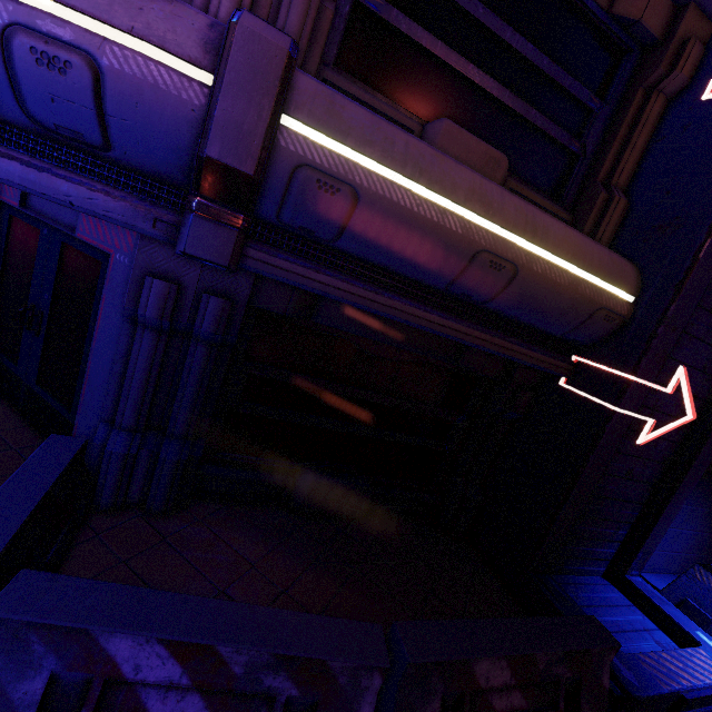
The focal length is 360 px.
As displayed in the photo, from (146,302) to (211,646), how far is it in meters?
2.85

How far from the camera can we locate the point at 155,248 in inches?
134

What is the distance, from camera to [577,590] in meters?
5.22

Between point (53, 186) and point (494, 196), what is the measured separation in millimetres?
3849

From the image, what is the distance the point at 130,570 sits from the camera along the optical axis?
3.38 meters

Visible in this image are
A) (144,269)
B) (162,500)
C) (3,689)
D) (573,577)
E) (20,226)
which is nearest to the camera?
(3,689)

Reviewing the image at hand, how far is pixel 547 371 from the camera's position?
485 centimetres

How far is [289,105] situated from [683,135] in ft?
16.3

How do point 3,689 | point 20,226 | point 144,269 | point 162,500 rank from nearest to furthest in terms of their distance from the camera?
point 3,689, point 144,269, point 162,500, point 20,226

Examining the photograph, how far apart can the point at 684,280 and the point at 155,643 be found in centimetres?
588

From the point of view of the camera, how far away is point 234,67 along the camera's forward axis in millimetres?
2451

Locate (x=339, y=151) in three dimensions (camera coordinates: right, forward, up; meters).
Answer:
(-0.13, 2.97, 1.70)

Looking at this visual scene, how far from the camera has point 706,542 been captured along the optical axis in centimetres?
697

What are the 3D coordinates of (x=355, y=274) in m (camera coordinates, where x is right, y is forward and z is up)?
(-0.01, 3.74, 0.86)

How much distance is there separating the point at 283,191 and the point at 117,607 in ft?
10.4

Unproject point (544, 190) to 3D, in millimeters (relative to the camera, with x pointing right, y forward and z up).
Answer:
(2636, 4977, 2309)

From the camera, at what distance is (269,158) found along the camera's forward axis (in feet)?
9.18

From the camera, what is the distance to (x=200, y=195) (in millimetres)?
2764

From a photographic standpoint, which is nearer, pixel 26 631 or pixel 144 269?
pixel 26 631

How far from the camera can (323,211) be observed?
312 cm

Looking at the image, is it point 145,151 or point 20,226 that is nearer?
point 145,151

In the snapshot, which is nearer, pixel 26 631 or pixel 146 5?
pixel 26 631

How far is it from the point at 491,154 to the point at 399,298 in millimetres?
2104
